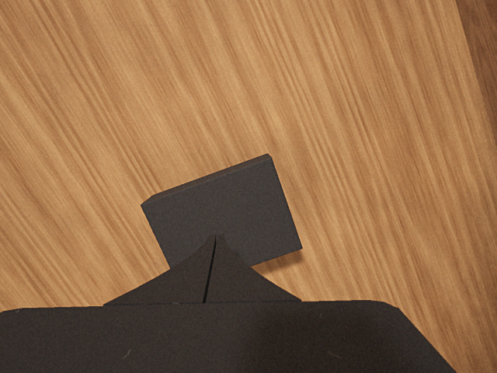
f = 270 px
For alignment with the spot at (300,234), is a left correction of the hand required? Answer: No.
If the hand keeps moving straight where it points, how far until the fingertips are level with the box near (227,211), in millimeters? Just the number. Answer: 25
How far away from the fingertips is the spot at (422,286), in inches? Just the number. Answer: 7.1
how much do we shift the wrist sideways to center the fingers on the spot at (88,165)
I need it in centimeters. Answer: 9.5 left
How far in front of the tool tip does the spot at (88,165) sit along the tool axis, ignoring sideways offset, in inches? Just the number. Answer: 2.1
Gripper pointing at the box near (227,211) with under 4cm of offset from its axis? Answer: Yes.
